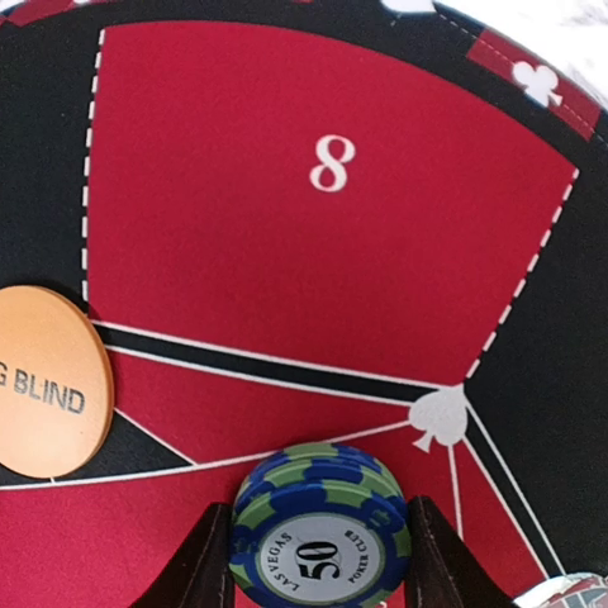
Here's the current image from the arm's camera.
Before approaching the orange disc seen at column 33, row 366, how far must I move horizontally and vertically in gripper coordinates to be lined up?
6.9 cm to the left and 3.4 cm up
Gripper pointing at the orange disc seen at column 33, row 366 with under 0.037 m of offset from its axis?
no
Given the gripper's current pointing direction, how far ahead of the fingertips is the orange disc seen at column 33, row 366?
about 1.3 cm
